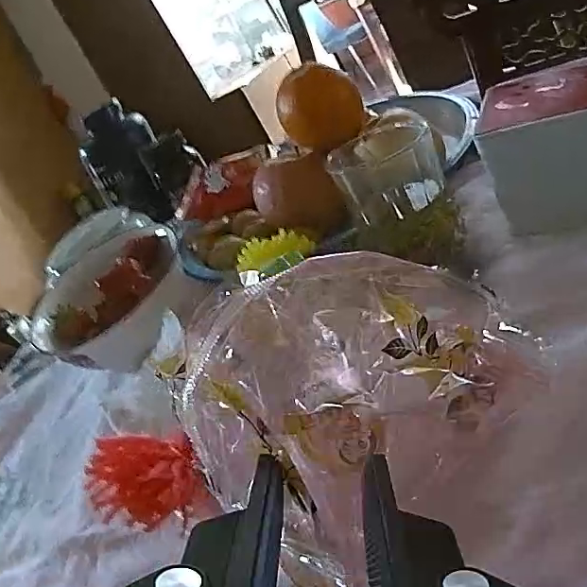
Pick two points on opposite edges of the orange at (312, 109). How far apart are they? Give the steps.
Physical span: about 6.8 cm
Edge pixels: (283, 126), (356, 85)
Apparent span = sqrt((356 - 283)^2 + (126 - 85)^2) = 84 px
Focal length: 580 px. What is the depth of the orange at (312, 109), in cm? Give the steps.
Distance = focal length * physical span / apparent span = 580 * 6.8 / 84 = 47.0 cm
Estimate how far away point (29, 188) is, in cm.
218.2
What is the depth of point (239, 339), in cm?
17.0
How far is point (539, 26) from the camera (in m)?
0.43
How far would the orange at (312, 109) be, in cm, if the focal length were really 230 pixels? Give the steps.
Distance = focal length * physical span / apparent span = 230 * 6.8 / 84 = 18.6 cm
